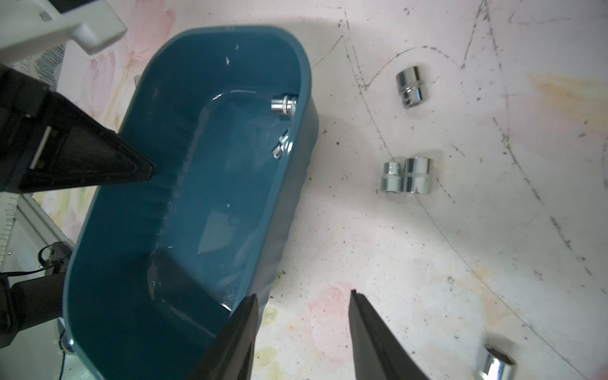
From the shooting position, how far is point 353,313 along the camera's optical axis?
8.9cm

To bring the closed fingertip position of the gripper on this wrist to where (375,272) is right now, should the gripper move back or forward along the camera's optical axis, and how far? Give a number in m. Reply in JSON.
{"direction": "forward", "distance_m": 0.088}

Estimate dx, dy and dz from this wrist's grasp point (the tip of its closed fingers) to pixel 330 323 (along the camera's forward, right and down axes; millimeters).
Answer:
(102, 27, 68)

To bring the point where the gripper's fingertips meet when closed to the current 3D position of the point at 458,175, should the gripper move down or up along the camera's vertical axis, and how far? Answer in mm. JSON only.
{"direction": "up", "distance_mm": 58}

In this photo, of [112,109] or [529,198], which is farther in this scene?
[112,109]

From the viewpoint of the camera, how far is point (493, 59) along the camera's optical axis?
157mm

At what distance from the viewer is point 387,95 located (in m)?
0.185

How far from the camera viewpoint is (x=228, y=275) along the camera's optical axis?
0.221 m

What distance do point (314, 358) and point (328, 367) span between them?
14mm

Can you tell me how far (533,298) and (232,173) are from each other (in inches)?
10.21

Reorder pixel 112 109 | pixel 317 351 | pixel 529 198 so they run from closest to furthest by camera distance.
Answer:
pixel 529 198 < pixel 317 351 < pixel 112 109

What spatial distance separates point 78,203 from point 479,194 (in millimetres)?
575

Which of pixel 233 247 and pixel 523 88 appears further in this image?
pixel 233 247

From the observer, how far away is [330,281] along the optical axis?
0.650ft

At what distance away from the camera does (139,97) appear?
0.195 metres

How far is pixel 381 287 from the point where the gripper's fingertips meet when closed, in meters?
0.114

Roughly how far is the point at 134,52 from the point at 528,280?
1.718 ft

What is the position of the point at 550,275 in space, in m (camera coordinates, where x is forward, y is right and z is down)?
(0.141, 0.166, 0.056)

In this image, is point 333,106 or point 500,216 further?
point 333,106

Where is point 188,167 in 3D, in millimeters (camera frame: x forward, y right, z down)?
(248, -130, -20)

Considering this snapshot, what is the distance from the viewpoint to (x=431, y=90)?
172 millimetres

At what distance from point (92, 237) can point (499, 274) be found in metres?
0.333

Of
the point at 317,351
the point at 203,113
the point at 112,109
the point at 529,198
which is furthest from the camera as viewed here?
the point at 112,109

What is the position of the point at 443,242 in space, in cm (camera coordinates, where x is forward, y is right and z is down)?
(16.5, 11.1, 4.1)

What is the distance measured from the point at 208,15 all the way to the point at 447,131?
30.3cm

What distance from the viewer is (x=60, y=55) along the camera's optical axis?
0.441m

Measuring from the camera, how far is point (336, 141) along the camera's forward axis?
201 millimetres
